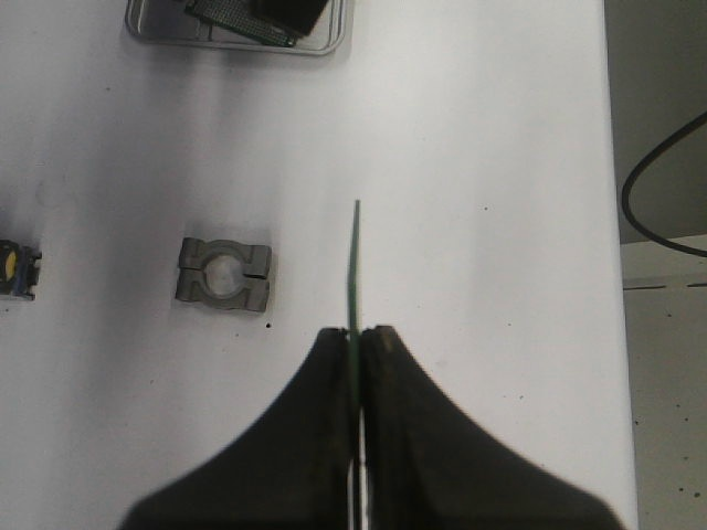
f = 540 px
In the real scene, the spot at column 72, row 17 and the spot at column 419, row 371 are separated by 0.381 m, point to point.
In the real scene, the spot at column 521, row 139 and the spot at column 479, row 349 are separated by 0.139 m, point to point.
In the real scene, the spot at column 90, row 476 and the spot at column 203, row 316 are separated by 0.104 m, point to point.
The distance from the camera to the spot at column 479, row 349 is 0.320 m.
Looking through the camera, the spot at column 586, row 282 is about 0.330 m away.
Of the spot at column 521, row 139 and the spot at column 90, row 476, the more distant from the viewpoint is the spot at column 521, row 139.
